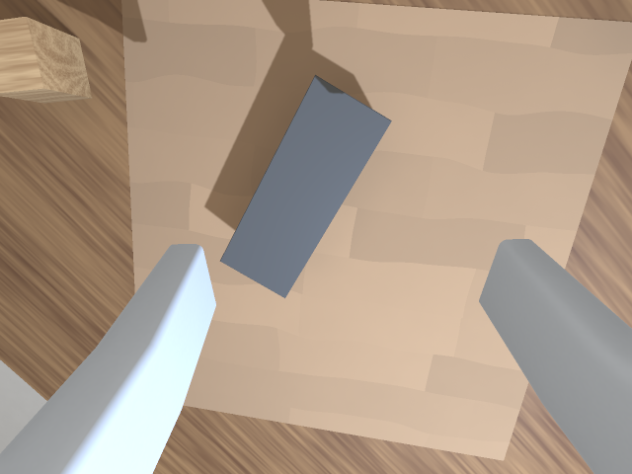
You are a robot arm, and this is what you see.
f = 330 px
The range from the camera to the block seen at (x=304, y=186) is 20 cm.
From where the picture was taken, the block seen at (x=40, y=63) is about 22 cm away.
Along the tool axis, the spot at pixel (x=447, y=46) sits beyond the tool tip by 19 cm.
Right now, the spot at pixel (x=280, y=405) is 28 cm from the gripper tips.
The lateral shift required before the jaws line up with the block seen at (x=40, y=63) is 19 cm to the left.
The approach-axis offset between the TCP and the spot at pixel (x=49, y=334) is 16 cm.
